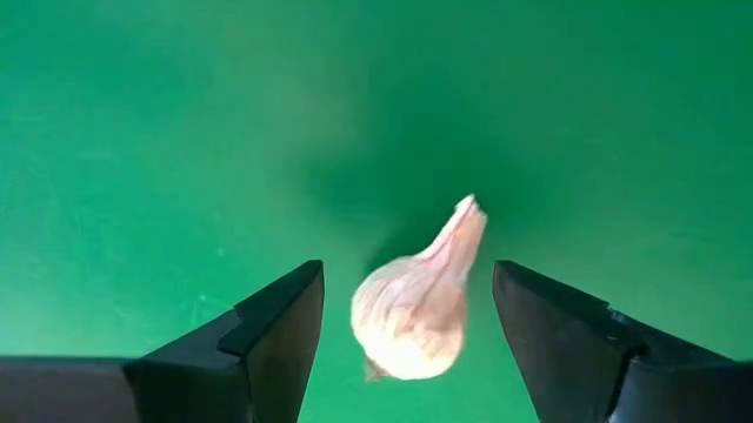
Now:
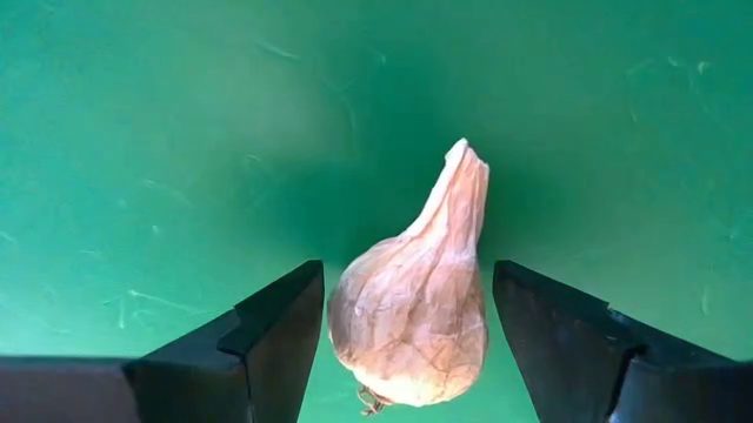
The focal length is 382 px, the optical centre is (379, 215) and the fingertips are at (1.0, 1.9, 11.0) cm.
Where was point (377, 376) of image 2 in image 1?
[381, 354]
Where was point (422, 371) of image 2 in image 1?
[415, 354]
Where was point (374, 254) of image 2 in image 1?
[394, 266]
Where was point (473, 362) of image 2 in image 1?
[452, 352]
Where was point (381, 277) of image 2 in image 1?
[397, 285]
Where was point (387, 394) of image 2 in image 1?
[386, 367]
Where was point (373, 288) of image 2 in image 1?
[390, 291]
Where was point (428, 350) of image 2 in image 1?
[422, 340]
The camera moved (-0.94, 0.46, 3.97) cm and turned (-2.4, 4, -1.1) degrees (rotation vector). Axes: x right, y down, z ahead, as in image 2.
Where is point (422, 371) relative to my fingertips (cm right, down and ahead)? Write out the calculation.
Match in image 1: (415, 354)
Lens distortion: small
Without the rotation = (415, 354) rotated by (2.4, -4, 1.1) degrees = (385, 336)
Shift in x = 385 − 422 = -37 px
Pixels from centre = 385 − 379 = 6 px
Depth = (focal length × move right − pixels from centre × move ahead) / shift = (382 × (-0.94) − 6 × 3.97) / (-37) = (-359.08 − 23.82) / (-37) = -382.9 / (-37) = 10.3 cm
Right of the camera = (x − centre x) × depth / focal length = (422 − 379) × 10.3 / 382 = 1.2 cm
Down from the camera = (y − centre y) × depth / focal length = (371 − 215) × 10.3 / 382 = 4.2 cm
From the fingertips = (right, down, depth) − fingertips = (1.2, 4.2, 10.3) − (1.0, 1.9, 11.0) = (0.2, 2.3, -0.7) cm
Would the fingertips close on that exact spot? no
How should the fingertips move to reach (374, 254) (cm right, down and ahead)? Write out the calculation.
Match in image 1: (394, 266)
Lens distortion: small
Without the rotation = (394, 266) rotated by (2.4, -4, 1.1) degrees = (366, 250)
Shift in x = 366 − 374 = -8 px, too small to triangulate
Depth ≈ 10.5 cm
Right of the camera = (x − centre x) × depth / focal length = (374 − 379) × 10.5 / 382 = -0.1 cm
Down from the camera = (y − centre y) × depth / focal length = (254 − 215) × 10.5 / 382 = 1.1 cm
From the fingertips = (right, down, depth) − fingertips = (-0.1, 1.1, 10.5) − (1.0, 1.9, 11.0) = (-1.1, -0.8, -0.5) cm
Would the fingertips close on that exact spot? yes
